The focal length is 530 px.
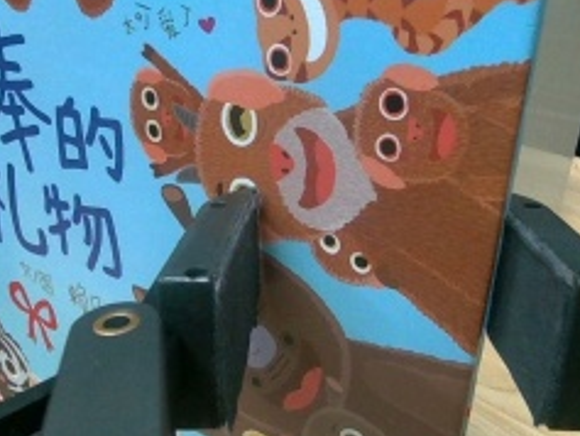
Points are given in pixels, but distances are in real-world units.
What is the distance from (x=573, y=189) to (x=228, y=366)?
379 mm

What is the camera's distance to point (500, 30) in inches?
2.69

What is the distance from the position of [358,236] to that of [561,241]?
3.1 cm

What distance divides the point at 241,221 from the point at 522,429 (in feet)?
0.603

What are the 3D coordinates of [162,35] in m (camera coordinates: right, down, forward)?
(-0.023, -0.033, 0.097)

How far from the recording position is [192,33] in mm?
93

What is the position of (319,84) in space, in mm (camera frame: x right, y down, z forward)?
(5, -21, 84)

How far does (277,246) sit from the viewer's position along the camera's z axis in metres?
0.097

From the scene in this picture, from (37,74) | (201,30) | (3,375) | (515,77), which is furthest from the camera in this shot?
(3,375)

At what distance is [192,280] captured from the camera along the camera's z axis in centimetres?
7.1

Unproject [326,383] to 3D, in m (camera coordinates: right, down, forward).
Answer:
(0.007, 0.032, 0.102)

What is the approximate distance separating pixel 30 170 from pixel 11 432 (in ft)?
0.319

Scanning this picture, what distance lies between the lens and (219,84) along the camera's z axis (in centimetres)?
9.4

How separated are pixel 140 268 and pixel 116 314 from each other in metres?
0.062

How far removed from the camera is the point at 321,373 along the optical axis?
0.334ft

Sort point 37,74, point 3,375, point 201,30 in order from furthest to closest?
point 3,375
point 37,74
point 201,30

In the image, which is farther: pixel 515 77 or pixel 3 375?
pixel 3 375

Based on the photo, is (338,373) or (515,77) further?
(338,373)

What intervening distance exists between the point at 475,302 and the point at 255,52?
0.177 ft

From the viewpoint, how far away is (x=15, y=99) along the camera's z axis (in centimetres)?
14.0

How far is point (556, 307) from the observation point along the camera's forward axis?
2.81 inches

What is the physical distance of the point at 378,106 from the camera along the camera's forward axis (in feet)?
0.263
